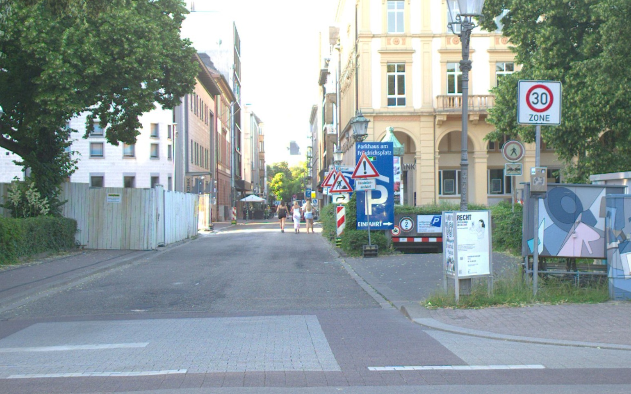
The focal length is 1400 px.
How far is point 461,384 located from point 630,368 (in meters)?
1.90

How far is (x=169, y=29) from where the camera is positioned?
4205cm

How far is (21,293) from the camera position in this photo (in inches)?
902

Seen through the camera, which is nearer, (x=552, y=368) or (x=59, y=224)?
(x=552, y=368)

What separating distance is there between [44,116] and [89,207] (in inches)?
129

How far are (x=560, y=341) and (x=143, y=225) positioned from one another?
32405 millimetres

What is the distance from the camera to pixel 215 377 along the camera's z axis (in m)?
11.2

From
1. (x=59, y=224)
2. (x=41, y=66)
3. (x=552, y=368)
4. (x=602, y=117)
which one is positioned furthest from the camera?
(x=602, y=117)

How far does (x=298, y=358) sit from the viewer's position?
1246cm

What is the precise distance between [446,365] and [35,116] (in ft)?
117

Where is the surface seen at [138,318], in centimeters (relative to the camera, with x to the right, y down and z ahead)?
(-225, 154, 1784)

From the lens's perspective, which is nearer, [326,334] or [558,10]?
[326,334]

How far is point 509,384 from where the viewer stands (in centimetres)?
1041

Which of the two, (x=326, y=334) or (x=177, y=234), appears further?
(x=177, y=234)

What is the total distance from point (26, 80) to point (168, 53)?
734 centimetres

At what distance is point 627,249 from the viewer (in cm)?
1847

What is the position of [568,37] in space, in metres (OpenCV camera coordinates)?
(9.36, -5.87, 51.92)

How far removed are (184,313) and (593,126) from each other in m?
34.8

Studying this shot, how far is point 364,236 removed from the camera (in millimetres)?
40841

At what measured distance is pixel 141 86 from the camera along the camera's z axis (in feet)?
155

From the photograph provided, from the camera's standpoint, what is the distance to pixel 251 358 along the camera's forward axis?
495 inches

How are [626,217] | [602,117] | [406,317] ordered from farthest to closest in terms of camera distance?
1. [602,117]
2. [626,217]
3. [406,317]

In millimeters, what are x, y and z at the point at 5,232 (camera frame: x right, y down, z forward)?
(-6971, 792, 31573)
